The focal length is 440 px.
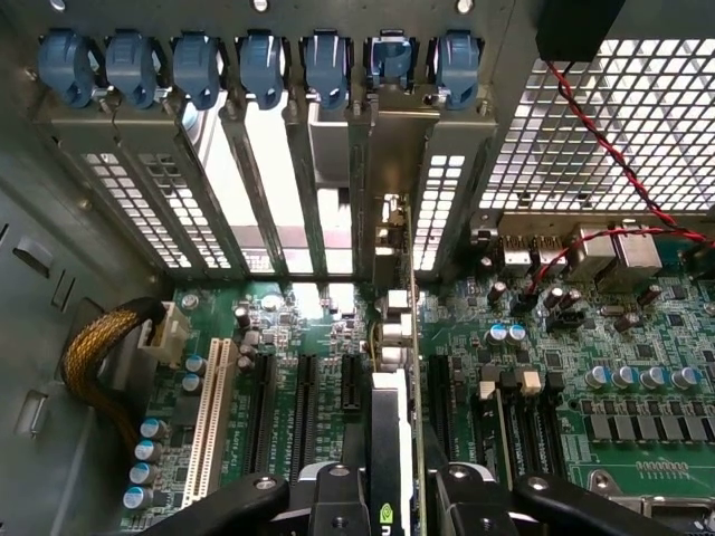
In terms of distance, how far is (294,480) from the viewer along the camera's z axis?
0.610 ft

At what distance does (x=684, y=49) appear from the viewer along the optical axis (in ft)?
0.447

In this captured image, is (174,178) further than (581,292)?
No

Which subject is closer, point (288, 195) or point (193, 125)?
point (193, 125)

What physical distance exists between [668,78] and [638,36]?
0.078 feet

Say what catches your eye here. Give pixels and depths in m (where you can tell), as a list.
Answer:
- gpu (389,369)
- motherboard (581,369): 0.209 m
- blue clips (256,61): 0.131 m

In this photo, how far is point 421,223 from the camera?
185 millimetres

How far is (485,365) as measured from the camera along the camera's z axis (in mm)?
208

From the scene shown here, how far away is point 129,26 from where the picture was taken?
13.1 cm

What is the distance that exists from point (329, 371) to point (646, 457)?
14.5 centimetres

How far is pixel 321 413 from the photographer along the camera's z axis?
7.90 inches

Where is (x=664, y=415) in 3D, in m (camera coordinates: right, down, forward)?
(0.138, 0.064, 0.195)

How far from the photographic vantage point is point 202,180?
16.4cm

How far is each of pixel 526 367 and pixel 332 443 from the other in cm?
9.6

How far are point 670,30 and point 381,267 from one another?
12.7 cm

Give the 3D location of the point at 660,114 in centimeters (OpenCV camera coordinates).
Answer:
(11.0, -5.8, 15.8)

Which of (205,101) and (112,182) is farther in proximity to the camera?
(112,182)

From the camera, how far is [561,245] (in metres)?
0.225
